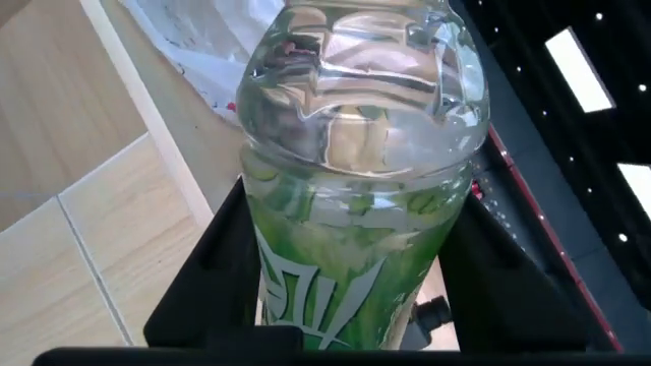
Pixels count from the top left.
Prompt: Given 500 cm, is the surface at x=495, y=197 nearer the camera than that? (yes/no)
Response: Yes

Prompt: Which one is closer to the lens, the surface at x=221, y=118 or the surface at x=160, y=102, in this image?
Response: The surface at x=160, y=102

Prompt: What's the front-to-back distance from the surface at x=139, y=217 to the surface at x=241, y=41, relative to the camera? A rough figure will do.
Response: 32 cm

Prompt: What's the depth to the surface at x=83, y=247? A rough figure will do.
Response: 34 cm

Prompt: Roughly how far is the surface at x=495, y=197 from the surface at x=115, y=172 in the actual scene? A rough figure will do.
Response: 209 cm

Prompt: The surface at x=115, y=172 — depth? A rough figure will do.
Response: 32 cm

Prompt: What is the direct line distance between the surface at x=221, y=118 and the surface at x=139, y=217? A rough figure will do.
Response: 18 cm

